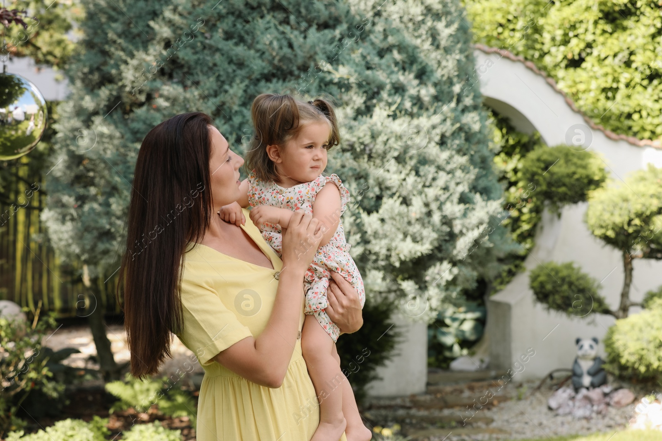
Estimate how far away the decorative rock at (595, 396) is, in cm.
522.7
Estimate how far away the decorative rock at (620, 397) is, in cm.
513.3
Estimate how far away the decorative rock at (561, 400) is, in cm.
536.3
